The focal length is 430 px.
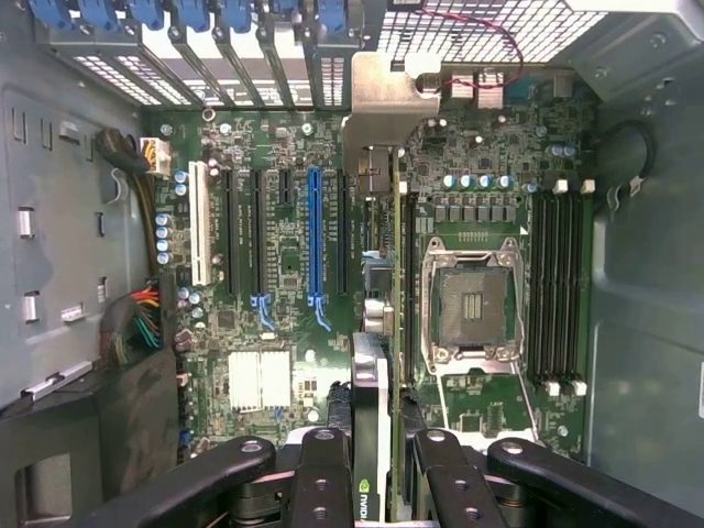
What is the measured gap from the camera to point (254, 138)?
0.309m

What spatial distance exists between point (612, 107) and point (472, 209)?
0.375 ft

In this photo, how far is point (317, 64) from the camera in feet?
0.737

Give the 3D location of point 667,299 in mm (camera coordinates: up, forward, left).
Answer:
(-18, 252, -186)

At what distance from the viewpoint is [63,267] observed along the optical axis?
21.9 centimetres

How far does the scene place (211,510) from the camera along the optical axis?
86mm

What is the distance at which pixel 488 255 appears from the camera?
320 mm

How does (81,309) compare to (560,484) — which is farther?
(81,309)

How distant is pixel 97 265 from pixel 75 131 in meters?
0.075

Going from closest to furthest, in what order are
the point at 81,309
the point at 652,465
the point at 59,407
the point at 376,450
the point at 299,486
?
the point at 299,486
the point at 376,450
the point at 59,407
the point at 81,309
the point at 652,465

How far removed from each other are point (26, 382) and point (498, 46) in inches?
11.74

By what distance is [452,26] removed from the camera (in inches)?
8.86

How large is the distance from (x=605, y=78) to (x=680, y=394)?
0.186 metres

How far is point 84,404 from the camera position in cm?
19.9

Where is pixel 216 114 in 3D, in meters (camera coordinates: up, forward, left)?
(0.110, 0.307, 0.096)

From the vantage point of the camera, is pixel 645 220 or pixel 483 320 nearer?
pixel 645 220

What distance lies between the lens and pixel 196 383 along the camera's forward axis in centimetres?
32.2

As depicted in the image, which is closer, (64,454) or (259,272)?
(64,454)

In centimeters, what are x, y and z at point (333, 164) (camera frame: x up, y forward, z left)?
(7.6, 31.3, 1.2)

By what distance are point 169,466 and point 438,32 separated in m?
0.315

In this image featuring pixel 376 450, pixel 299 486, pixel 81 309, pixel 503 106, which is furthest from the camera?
pixel 503 106

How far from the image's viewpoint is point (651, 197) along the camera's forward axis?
265mm

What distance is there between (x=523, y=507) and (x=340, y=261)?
23.4 cm
